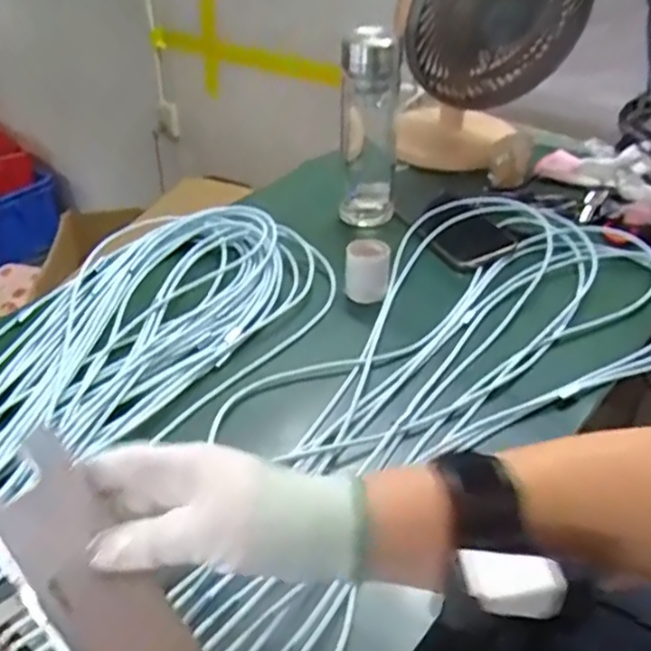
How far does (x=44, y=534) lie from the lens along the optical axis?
338 millimetres

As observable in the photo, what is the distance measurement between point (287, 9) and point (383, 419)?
1.129 meters

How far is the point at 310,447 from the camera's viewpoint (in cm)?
54.1

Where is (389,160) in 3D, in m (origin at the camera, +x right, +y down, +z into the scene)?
(0.076, -0.198, 0.856)

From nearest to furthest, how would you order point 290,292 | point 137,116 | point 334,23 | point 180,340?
1. point 180,340
2. point 290,292
3. point 334,23
4. point 137,116

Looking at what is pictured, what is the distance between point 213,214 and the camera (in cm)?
79.4

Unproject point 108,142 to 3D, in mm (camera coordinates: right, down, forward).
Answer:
(-627, -530, 2040)

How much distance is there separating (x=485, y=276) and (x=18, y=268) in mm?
1510

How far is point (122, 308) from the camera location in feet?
2.237

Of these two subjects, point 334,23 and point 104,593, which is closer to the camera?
point 104,593

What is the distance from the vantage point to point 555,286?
75.5 centimetres

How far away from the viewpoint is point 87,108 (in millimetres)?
2012

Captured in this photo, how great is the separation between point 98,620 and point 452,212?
2.105 feet

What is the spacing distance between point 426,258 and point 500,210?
0.135 meters

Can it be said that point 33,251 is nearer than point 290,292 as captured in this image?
No

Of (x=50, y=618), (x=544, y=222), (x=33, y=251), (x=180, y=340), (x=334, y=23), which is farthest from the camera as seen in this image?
(x=33, y=251)

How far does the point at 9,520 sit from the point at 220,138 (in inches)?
61.40

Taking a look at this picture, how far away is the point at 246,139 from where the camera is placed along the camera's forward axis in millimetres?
1728

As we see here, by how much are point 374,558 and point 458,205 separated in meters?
0.603

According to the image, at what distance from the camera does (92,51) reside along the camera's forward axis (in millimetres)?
1911

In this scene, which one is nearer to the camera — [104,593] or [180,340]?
[104,593]

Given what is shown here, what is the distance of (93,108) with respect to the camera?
2004 millimetres

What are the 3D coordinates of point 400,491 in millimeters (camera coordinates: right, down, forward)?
(36, 79, 334)
